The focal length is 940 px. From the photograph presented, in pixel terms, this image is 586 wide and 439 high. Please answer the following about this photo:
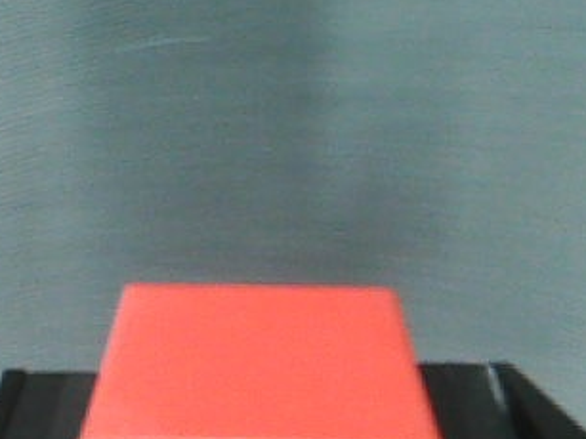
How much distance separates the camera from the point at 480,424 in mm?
102

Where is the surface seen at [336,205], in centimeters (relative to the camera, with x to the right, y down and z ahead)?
(1.0, -0.3, 21.4)

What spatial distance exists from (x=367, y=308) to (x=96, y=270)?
0.373 feet

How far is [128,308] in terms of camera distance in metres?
0.112

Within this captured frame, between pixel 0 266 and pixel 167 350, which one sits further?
pixel 0 266

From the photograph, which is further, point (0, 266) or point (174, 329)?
point (0, 266)

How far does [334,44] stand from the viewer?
0.693ft

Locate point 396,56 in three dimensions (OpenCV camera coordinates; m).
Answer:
(0.023, -0.037, 0.212)

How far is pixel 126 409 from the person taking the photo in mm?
91

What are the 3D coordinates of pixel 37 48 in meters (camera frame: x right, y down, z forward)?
(-0.058, -0.039, 0.208)

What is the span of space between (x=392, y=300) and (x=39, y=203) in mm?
119

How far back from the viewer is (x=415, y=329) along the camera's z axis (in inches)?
8.21

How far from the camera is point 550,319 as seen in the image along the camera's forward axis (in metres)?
0.207

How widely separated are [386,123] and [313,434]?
0.436 feet

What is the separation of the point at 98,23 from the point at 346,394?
0.138 metres

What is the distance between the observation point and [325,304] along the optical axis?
0.113m

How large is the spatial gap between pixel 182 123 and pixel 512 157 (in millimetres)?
75

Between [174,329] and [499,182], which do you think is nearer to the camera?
[174,329]

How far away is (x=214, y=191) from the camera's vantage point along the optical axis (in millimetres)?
212

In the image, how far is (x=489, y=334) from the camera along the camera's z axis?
0.684ft

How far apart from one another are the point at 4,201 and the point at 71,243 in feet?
0.059
